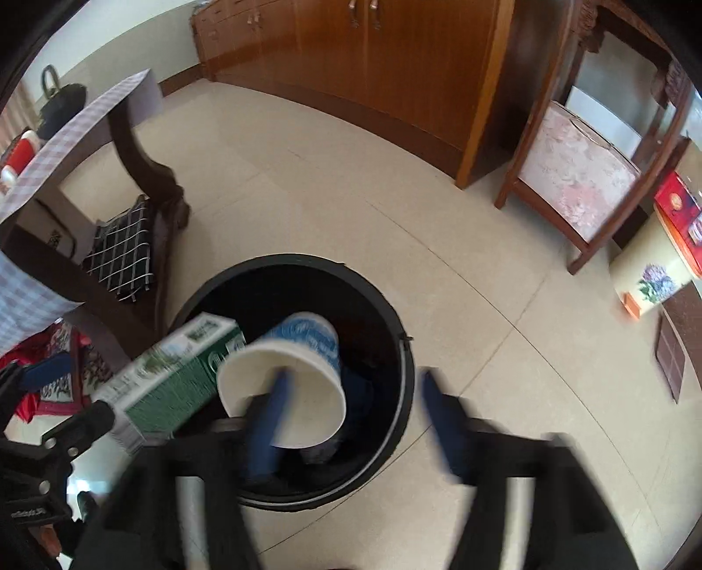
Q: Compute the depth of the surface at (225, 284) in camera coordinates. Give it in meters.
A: Estimated at 0.261 meters.
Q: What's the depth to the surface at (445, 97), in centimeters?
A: About 50.4 centimeters.
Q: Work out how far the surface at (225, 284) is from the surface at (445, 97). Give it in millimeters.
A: I'd say 661 millimeters.
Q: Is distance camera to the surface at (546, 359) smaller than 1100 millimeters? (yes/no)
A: Yes.
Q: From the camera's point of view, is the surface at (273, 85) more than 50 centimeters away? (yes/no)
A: Yes.
